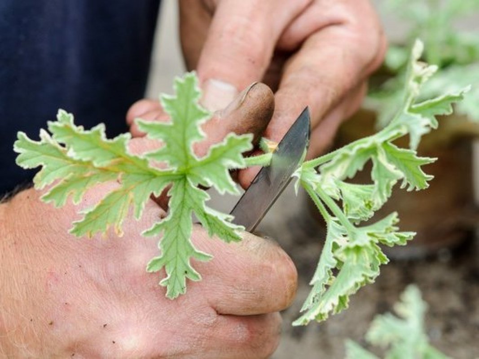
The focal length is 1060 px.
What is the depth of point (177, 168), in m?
0.331
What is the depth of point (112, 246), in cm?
37.9
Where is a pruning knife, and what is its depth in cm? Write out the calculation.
Position in the image: (274, 175)
Edge pixels: (241, 225), (308, 109)
Apparent size = √((308 - 241)² + (225 - 109)²) = 134 px
Actual size ≈ 4.6 cm
Depth = focal length × actual size / apparent size = 1060 × 4.6 / 134 = 36.4 cm
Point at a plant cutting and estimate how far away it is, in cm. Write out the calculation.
Position in the image: (192, 172)
Edge pixels: (18, 162), (423, 188)
Apparent size = √((423 - 18)² + (188 - 162)²) = 406 px
Actual size ≈ 12.9 cm
Depth = focal length × actual size / apparent size = 1060 × 12.9 / 406 = 33.7 cm
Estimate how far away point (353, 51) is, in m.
0.494
